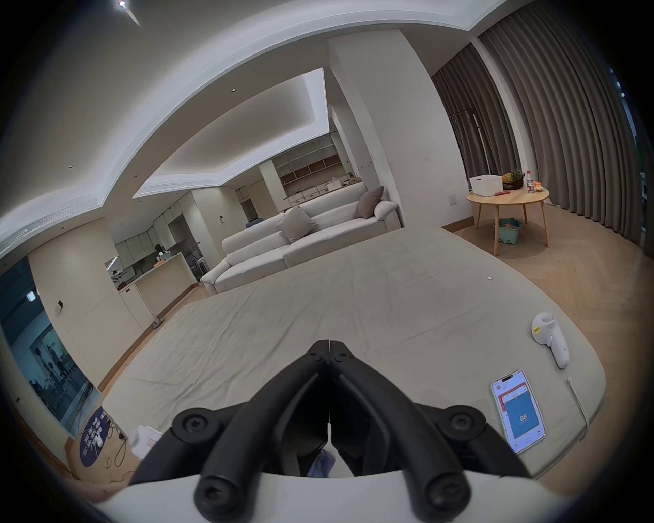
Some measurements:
1. Which one's further back, the surface at (177,293) or the surface at (283,357)? Tell me briefly.
the surface at (177,293)
2. Which one's further back, the surface at (196,231) or the surface at (470,162)? Tell me briefly.
the surface at (196,231)
3. Which one's further back, the surface at (360,346) or the surface at (269,285)? Tell me briefly.
the surface at (269,285)
4. From where this photo was taken, how far away is the surface at (311,91) (m)? Tell me briefly.
Its depth is about 2.58 m.
5. Estimate, in the real 3D scene, the distance from the surface at (311,91) to the surface at (269,285). In m, please. Tell me briefly.
approx 3.53 m
